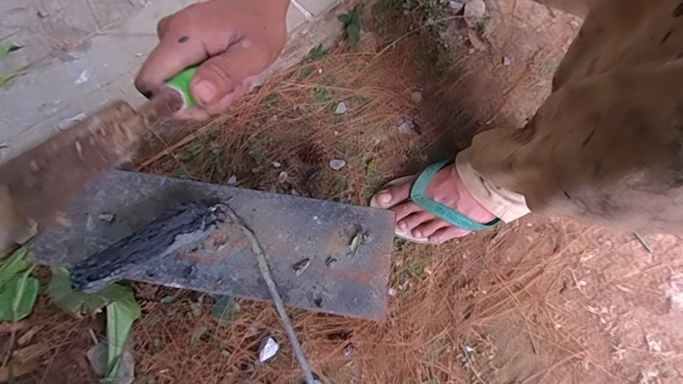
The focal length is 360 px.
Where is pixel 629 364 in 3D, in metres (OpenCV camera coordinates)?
(0.365, 0.218, 0.456)

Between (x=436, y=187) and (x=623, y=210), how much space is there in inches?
11.53

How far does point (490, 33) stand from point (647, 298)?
463 millimetres

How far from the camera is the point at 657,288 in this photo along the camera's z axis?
48.9cm

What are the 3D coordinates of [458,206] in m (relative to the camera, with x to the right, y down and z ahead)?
(0.159, 0.019, 0.490)

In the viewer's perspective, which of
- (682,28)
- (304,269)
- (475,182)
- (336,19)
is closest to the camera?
(682,28)

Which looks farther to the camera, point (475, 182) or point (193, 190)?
point (475, 182)

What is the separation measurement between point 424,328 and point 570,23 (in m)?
0.566

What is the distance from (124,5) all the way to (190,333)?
0.694 metres

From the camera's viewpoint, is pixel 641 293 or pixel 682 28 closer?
pixel 682 28

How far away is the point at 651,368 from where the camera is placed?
0.453 m

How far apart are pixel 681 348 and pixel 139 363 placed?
27.60 inches

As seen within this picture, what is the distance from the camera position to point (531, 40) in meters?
0.611

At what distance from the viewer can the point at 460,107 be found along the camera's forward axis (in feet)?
1.894

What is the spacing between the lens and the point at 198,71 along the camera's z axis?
24.3 cm

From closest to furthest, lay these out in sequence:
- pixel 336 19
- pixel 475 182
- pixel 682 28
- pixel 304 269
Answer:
pixel 682 28 → pixel 304 269 → pixel 475 182 → pixel 336 19

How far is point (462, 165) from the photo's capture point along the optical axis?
0.485 m

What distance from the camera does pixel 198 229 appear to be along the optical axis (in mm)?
315

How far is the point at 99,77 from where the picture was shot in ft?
1.834

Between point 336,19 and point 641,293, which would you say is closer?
point 641,293

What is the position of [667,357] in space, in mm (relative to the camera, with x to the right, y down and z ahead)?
(414, 209, 458)

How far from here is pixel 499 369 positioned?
0.466 metres

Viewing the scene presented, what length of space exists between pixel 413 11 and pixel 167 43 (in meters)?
0.515
